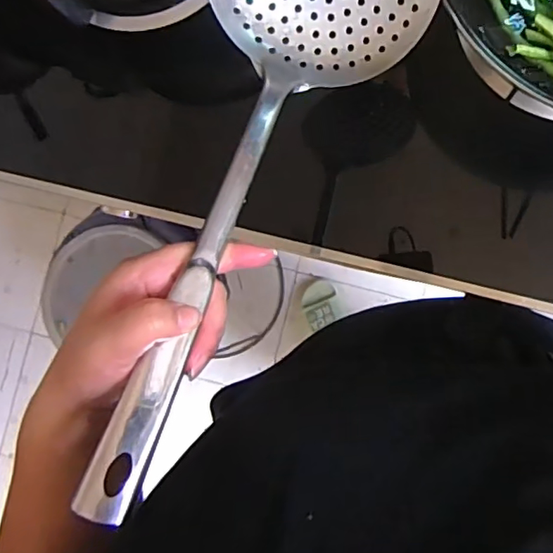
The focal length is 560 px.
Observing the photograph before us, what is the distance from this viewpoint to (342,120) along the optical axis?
0.69 m

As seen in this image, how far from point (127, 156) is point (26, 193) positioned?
0.50 meters

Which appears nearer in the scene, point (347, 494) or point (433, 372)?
point (347, 494)

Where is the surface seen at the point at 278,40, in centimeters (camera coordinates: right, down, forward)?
(0.1, -15.9, 36.2)

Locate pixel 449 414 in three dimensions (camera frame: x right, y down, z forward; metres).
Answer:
(0.078, 0.061, 0.249)

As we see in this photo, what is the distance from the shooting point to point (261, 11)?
357 millimetres

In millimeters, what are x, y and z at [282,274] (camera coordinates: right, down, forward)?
(19, -7, 1357)

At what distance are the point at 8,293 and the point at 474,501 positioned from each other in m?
1.54

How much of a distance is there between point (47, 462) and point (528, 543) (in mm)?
251

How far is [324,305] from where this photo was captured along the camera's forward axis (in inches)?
50.70

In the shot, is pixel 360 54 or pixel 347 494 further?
pixel 360 54

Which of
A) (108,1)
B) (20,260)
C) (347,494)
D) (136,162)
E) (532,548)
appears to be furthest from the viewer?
(136,162)

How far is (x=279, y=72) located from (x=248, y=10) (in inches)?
1.82

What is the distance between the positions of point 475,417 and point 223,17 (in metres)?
0.28

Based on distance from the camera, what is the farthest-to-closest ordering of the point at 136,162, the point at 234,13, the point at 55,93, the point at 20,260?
1. the point at 136,162
2. the point at 55,93
3. the point at 20,260
4. the point at 234,13

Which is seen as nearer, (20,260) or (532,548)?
(532,548)

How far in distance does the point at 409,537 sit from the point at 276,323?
114.9 centimetres

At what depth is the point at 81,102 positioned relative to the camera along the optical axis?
5.710 feet

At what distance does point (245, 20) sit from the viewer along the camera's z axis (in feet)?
1.16

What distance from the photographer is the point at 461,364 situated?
29.5cm

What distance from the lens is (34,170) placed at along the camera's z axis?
5.768ft

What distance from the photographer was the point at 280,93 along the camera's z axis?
1.141 ft

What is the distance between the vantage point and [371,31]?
1.165 feet
